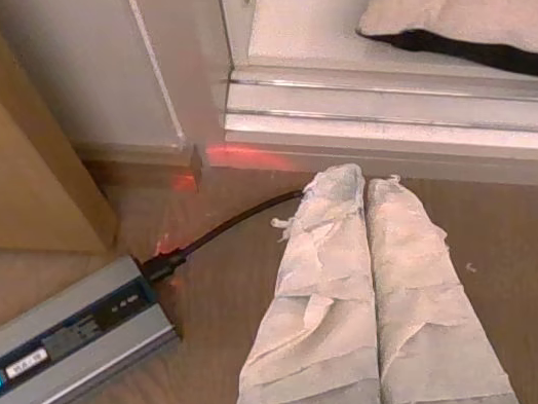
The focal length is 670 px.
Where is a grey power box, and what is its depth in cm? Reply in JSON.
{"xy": [48, 356], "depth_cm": 66.0}
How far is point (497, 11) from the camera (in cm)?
66.5
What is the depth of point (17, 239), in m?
0.719
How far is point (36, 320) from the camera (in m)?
0.677
